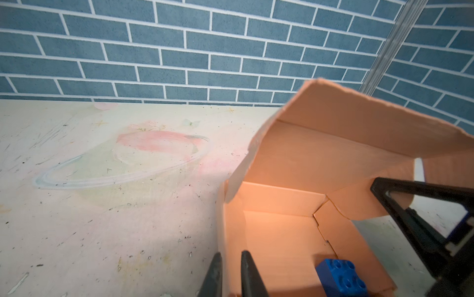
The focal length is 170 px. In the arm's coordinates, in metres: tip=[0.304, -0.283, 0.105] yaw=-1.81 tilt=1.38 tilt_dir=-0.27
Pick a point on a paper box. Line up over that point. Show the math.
Paper box: pixel (282, 239)
Spot straight below the gripper: below the image
Offset right in the image ≈ 0.082 m
Offset up in the image ≈ 0.067 m
Image right, in the arm's axes = (cos(yaw), sin(yaw)) = (cos(-1.81), sin(-1.81)) = (-0.237, -0.972)
Image up, in the arm's axes = (-sin(yaw), cos(yaw)) = (0.972, -0.237)
Move = offset right × image right + offset up × image up = 0.082 × (-0.237, -0.972) + 0.067 × (0.972, -0.237) = (0.046, -0.096) m
New position = tip + move = (0.304, -0.283) + (0.046, -0.096) = (0.350, -0.379) m
Distance to move = √(0.046² + (-0.096)²) = 0.106 m
Lined up to begin with (within 0.02 m)? 0.106 ≥ 0.02, so no
